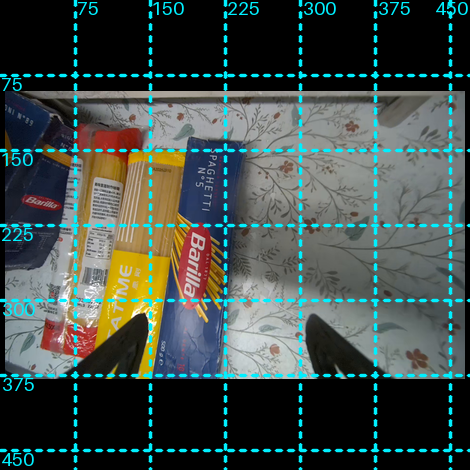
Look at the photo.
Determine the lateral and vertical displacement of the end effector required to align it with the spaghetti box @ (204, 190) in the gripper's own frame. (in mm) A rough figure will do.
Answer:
22 mm to the left, 45 mm up
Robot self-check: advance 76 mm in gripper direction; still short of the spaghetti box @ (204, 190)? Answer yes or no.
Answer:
yes
